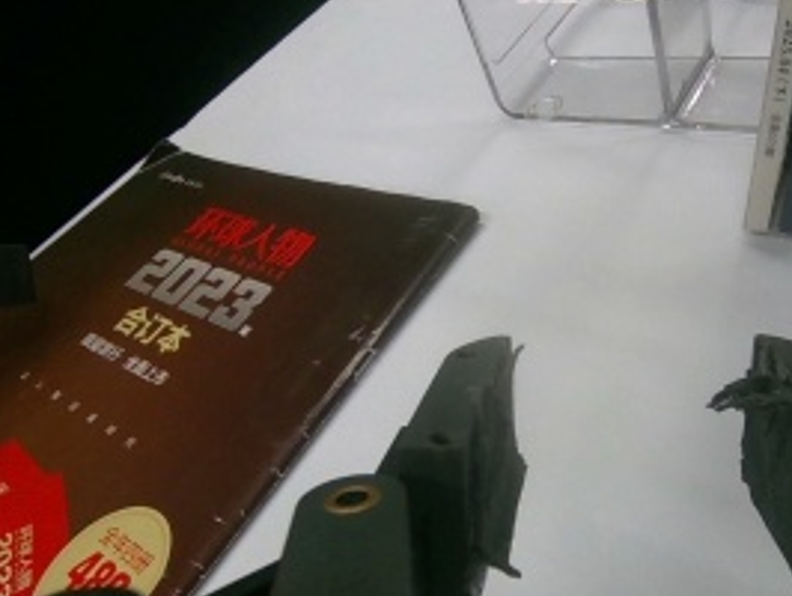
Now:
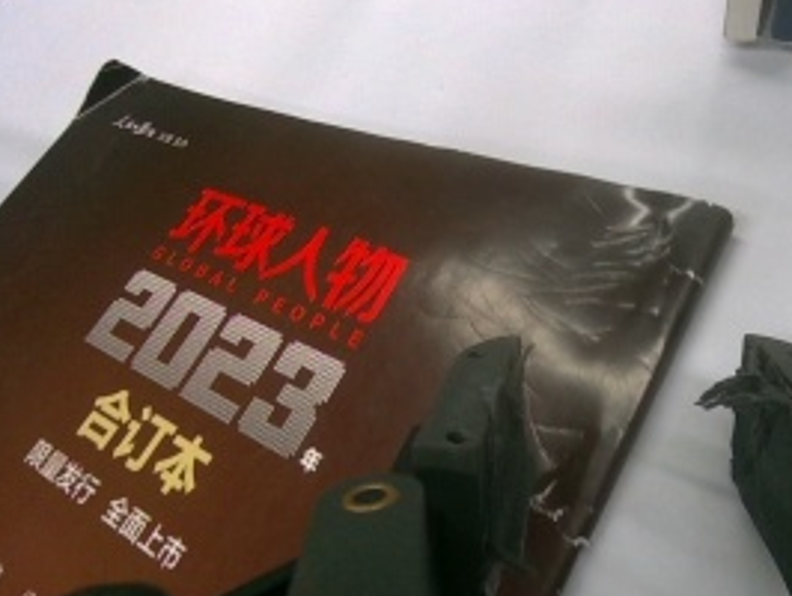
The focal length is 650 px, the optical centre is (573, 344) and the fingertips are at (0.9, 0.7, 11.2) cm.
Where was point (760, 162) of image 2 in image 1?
[771, 318]
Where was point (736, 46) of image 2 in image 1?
[753, 234]
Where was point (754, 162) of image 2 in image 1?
[767, 318]
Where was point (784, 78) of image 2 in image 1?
[787, 259]
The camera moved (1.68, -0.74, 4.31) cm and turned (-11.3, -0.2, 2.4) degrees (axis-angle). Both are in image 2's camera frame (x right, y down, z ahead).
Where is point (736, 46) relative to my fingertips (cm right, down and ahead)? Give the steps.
In image 1: (753, 234)
Lens distortion: small
With the camera's turn undone = (753, 234) rotated by (11.3, 0.2, -2.4) degrees = (758, 87)
Parallax in y = 87 - 46 = 41 px
Pixels from centre = 87 - 344 = -257 px
Depth = (focal length * move down - pixels from centre * move ahead) / parallax = (650 * (-0.74) - (-257) * 4.31) / 41 = (-481 - (-1107.67)) / 41 = 626.67 / 41 = 15.3 cm
Right of the camera = (x - centre x) * depth / focal length = (736 - 573) * 15.3 / 650 = 3.8 cm
Down from the camera = (y - centre y) * depth / focal length = (46 - 344) * 15.3 / 650 = -7.0 cm
Offset = (right, down, depth) - fingertips = (3.8, -7.0, 15.3) - (0.9, 0.7, 11.2) = (2.9, -7.7, 4.1) cm
Between the fingers? no
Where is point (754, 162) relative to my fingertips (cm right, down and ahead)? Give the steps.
In image 1: (767, 318)
Lens distortion: small
With the camera's turn undone = (767, 318) rotated by (11.3, 0.2, -2.4) degrees = (771, 178)
Parallax in x = 771 - 754 = 17 px
Pixels from centre = 771 - 573 = 198 px
Depth = (focal length * move right - pixels from centre * move ahead) / parallax = (650 * 1.68 - 198 * 4.31) / 17 = (1092 - 853.38) / 17 = 238.62 / 17 = 14.0 cm
Right of the camera = (x - centre x) * depth / focal length = (754 - 573) * 14.0 / 650 = 3.9 cm
Down from the camera = (y - centre y) * depth / focal length = (162 - 344) * 14.0 / 650 = -3.9 cm
Offset = (right, down, depth) - fingertips = (3.9, -3.9, 14.0) - (0.9, 0.7, 11.2) = (3.0, -4.6, 2.8) cm
Between the fingers? no
